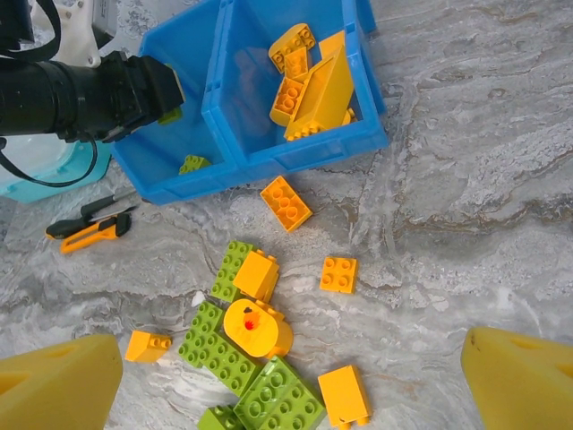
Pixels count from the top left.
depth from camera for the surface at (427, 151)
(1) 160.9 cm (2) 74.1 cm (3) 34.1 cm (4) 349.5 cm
(3)
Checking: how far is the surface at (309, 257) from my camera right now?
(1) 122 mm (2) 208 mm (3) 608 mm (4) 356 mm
(4)
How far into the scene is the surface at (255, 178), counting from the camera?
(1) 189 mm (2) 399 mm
(2)
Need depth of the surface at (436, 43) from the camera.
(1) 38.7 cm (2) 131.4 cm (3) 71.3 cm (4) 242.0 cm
(1)
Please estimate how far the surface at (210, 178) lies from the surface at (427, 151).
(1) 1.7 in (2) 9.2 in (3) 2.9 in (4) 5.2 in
(2)
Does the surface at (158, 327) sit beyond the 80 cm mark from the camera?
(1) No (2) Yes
(1)
